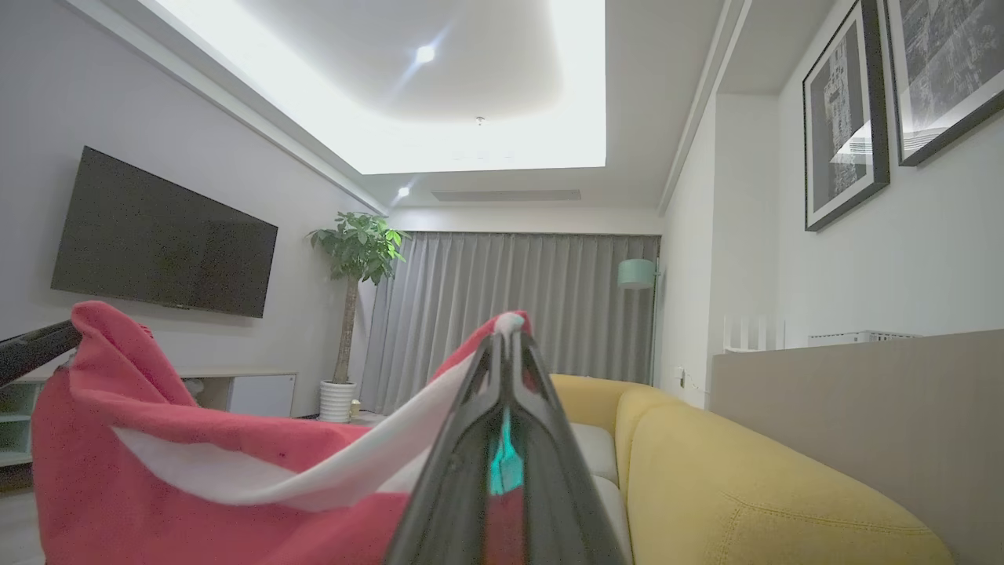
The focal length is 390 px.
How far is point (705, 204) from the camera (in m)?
1.99
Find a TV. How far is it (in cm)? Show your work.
Location: (158, 246)
Edge pixels: (156, 303), (176, 184)
Apparent size = √((176 − 156)² + (303 − 184)²) = 121 px
Actual size ≈ 73.1 cm
Distance from the camera = focal length × actual size ÷ apparent size = 390 × 73.1 ÷ 121 = 235.6 cm
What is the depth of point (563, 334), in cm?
392.7
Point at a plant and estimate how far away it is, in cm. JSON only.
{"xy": [361, 246], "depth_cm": 360.2}
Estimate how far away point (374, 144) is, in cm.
337.8
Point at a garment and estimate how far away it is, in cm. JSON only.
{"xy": [134, 442], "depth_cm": 15.9}
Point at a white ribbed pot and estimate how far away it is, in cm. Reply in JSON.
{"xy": [336, 393], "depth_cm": 357.7}
